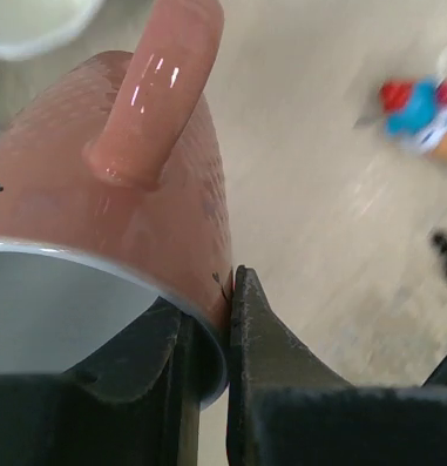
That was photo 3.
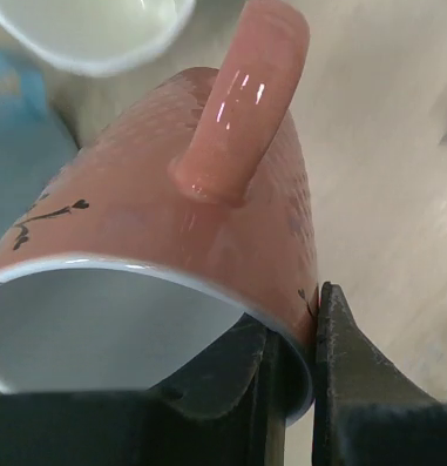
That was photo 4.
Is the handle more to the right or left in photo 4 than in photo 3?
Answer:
right
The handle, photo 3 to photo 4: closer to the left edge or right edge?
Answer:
right edge
